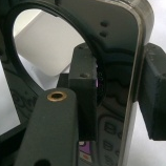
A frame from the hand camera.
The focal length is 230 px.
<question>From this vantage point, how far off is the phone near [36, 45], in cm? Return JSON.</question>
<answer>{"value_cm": 30.1}</answer>
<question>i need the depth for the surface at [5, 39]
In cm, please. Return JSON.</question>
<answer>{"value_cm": 10.8}</answer>
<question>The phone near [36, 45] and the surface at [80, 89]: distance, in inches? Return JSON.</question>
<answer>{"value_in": 9.4}</answer>
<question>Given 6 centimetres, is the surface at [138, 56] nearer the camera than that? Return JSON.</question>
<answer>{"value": false}</answer>
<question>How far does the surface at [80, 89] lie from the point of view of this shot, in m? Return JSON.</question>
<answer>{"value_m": 0.076}</answer>
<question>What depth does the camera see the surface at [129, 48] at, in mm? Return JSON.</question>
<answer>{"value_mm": 81}</answer>
